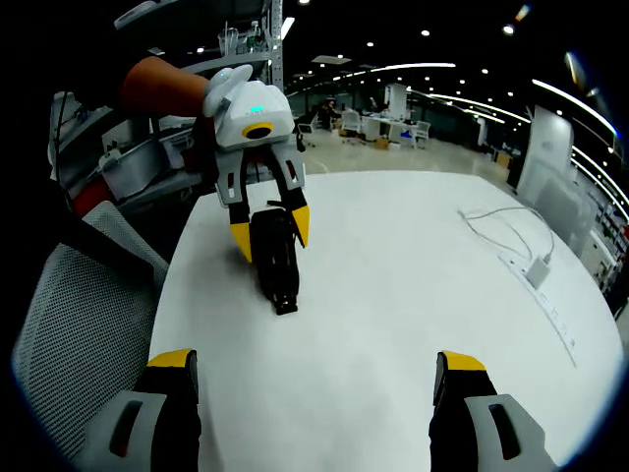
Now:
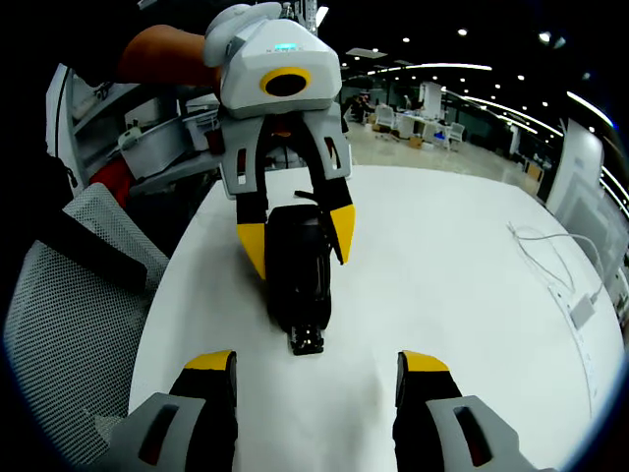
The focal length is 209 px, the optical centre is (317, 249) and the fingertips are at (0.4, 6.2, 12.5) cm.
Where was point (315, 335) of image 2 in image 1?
[290, 297]
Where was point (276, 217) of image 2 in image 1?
[256, 219]
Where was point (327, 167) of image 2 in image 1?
[289, 181]
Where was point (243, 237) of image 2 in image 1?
[234, 233]
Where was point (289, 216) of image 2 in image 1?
[264, 218]
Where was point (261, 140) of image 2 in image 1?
[243, 165]
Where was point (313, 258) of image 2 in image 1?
[283, 243]
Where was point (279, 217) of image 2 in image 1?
[258, 219]
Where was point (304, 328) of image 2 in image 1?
[282, 294]
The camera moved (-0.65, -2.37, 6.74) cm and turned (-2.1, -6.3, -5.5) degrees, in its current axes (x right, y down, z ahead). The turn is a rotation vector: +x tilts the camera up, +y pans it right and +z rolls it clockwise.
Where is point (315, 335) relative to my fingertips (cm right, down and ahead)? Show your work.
In image 1: (290, 297)
Lens distortion: too large to triangulate
Depth ≈ 14.9 cm
Right of the camera ≈ -0.1 cm
Down from the camera ≈ 6.5 cm
Offset = (right, down, depth) - fingertips = (-0.1, 6.5, 14.9) - (0.4, 6.2, 12.5) = (-0.5, 0.3, 2.4) cm
Between the fingers? no
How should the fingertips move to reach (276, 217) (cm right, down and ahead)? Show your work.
In image 1: (256, 219)
Lens distortion: too large to triangulate
Depth ≈ 14.7 cm
Right of the camera = (x - centre x) · depth / focal length = (276 - 317) · 14.7 / 209 = -2.9 cm
Down from the camera = (y - centre y) · depth / focal length = (217 - 249) · 14.7 / 209 = -2.3 cm
Offset = (right, down, depth) - fingertips = (-2.9, -2.3, 14.7) - (0.4, 6.2, 12.5) = (-3.3, -8.5, 2.2) cm
Between the fingers? no
